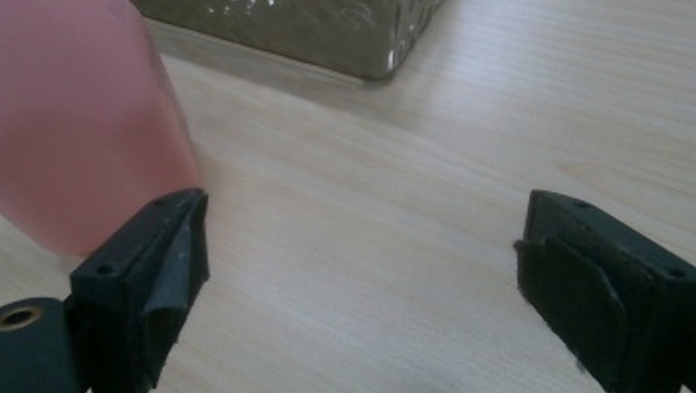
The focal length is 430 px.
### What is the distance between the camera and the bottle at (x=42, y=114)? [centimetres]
The depth is 11.5 cm.

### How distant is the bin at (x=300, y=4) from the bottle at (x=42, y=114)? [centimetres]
It comes to 13.4 cm.

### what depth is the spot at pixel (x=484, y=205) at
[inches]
Maybe 7.3 in.

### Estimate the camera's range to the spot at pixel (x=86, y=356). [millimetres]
It's 64 mm away.

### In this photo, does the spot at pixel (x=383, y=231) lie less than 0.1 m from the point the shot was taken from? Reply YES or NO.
NO

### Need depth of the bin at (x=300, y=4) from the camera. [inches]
8.2 in or so.

